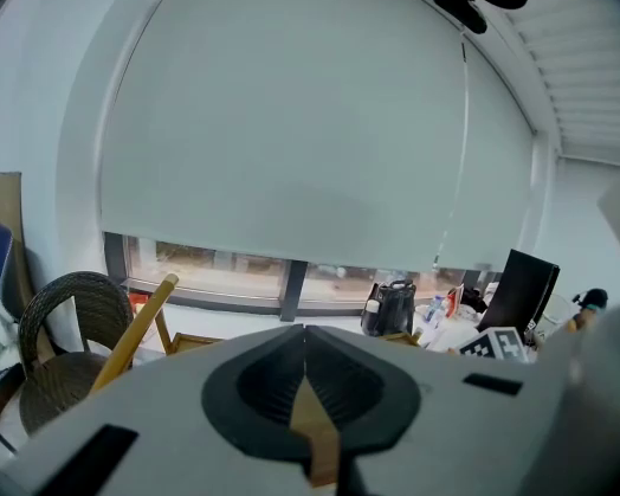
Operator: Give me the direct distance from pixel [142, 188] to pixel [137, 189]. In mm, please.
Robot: 23 millimeters.
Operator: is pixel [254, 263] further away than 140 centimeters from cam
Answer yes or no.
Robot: No.
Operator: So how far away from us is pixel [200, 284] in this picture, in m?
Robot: 0.921 meters.
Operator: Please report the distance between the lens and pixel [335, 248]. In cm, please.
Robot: 76.5 centimeters.
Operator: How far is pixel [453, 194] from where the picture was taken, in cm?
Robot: 86.6 centimeters.
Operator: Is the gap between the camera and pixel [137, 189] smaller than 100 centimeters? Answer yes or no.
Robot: Yes.
